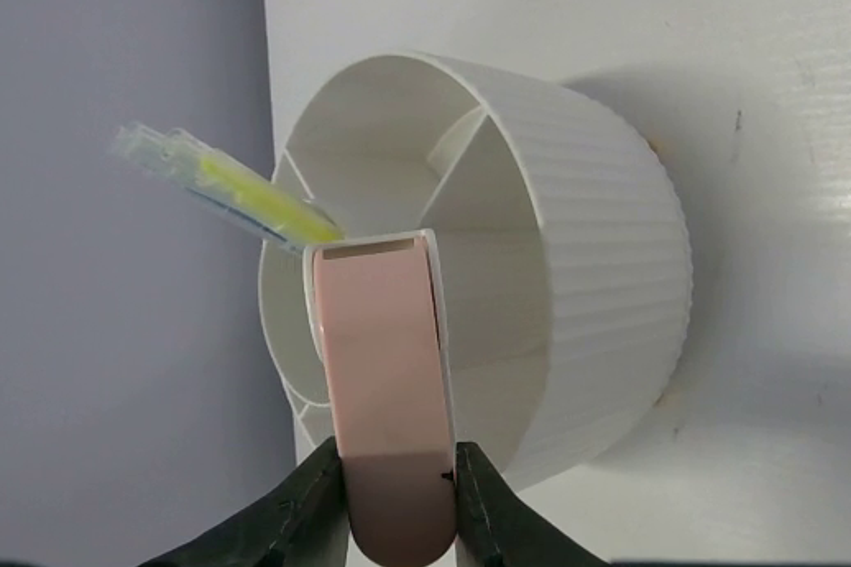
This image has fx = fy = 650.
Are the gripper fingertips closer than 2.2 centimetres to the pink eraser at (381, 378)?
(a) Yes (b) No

b

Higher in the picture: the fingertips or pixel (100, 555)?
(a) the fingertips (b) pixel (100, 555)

a

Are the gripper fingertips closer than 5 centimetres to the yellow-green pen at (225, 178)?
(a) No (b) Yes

a

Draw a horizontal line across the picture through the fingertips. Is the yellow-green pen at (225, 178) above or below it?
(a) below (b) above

b

